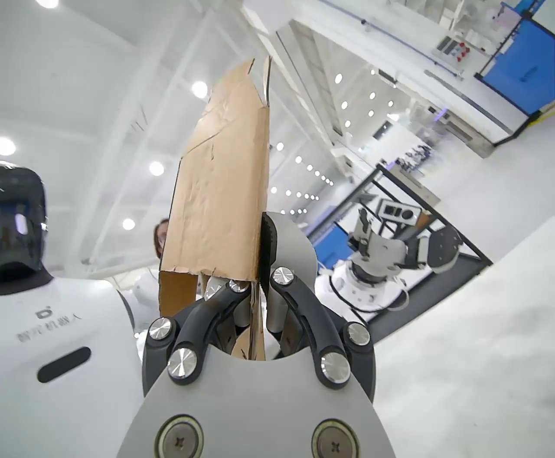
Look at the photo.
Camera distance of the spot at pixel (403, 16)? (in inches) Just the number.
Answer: 105.5
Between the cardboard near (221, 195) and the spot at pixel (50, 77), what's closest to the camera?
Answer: cardboard near (221, 195)
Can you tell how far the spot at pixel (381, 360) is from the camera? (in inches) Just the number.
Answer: 19.5
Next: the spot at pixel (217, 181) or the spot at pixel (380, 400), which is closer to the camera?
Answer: spot at pixel (217, 181)
